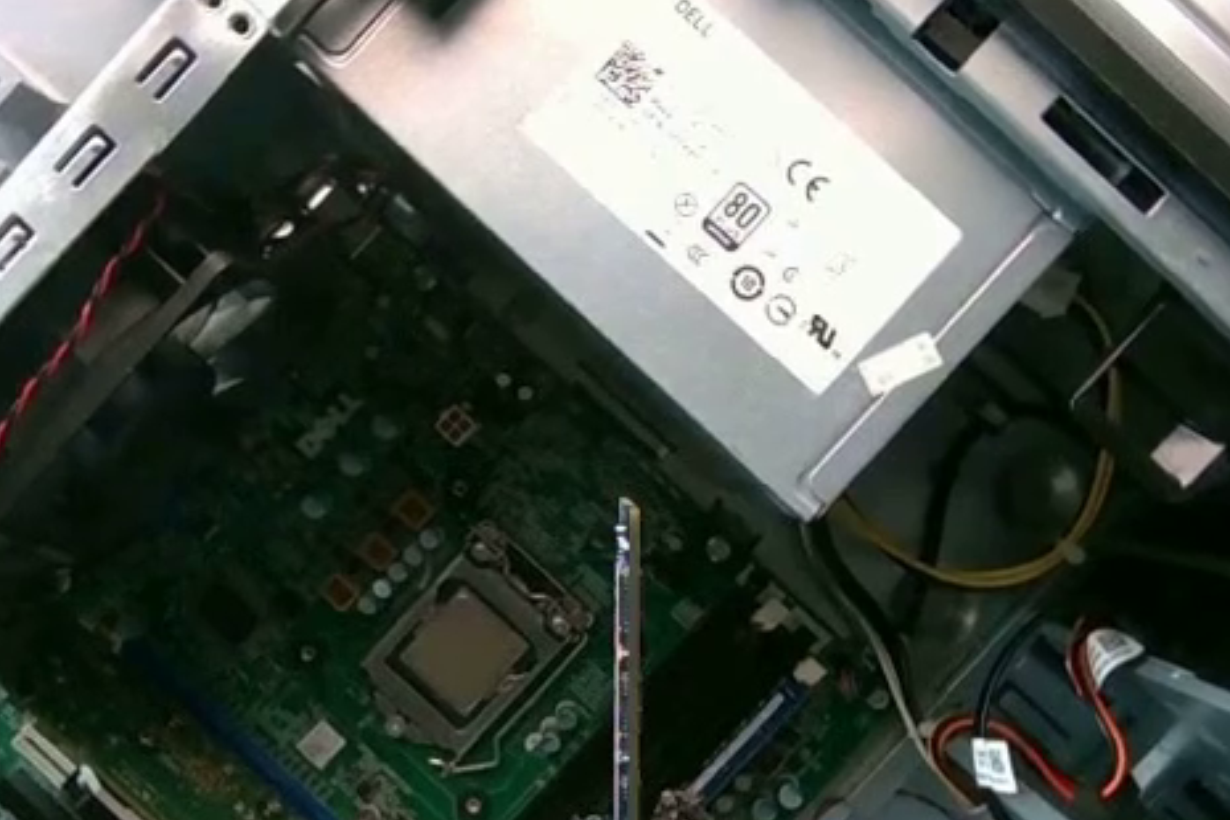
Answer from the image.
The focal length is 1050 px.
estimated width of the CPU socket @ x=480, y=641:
2.6 inches.
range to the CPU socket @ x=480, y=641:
13.5 inches.
